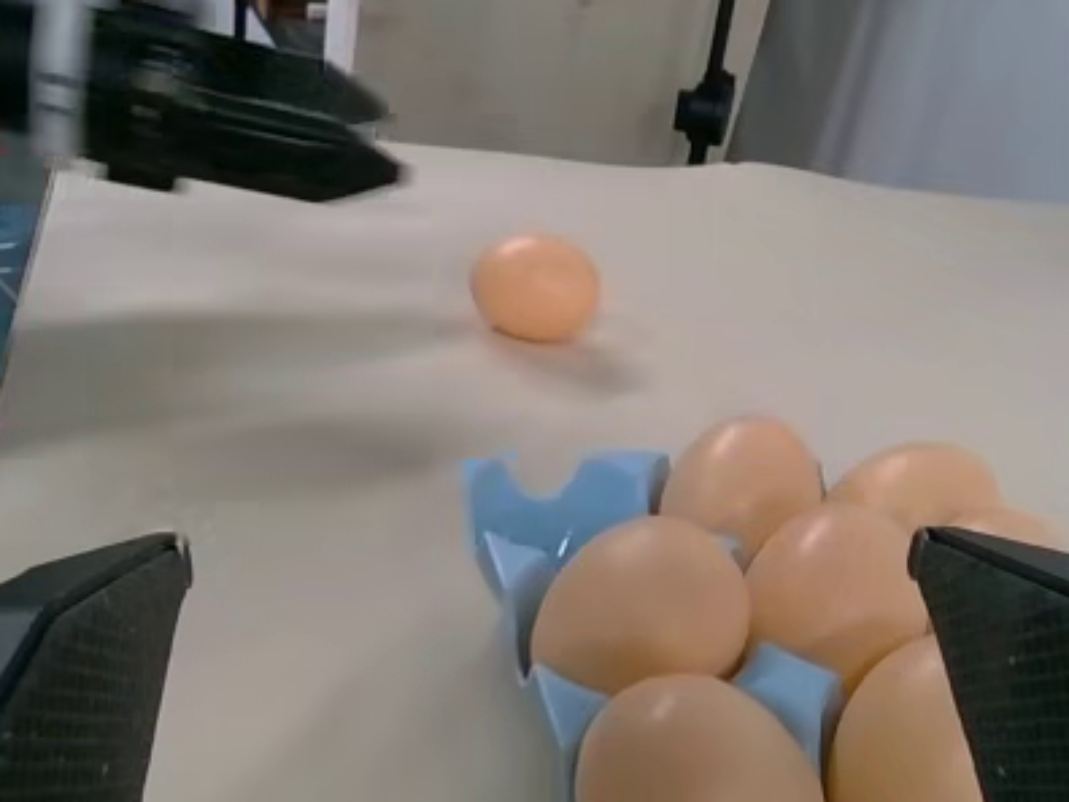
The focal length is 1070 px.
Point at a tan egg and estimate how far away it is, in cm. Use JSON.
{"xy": [646, 603], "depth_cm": 22.0}
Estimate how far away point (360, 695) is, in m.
0.241
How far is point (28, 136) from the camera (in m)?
0.318
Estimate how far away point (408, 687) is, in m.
0.246
